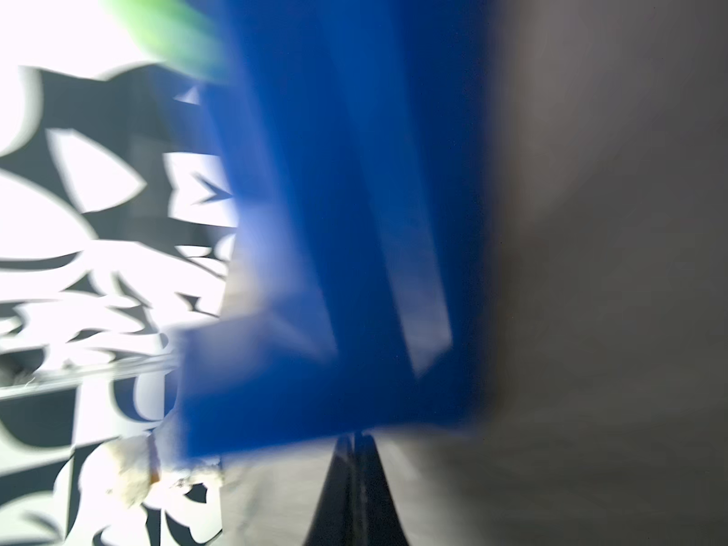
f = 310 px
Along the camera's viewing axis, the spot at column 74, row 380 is 721 millimeters out.
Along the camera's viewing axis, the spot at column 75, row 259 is 451 millimeters out.
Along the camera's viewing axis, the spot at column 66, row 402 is 699 millimeters out.
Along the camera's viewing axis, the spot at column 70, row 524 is 620 millimeters out.
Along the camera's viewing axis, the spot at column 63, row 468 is 650 millimeters out.
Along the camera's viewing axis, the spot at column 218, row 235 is 490 millimeters out.
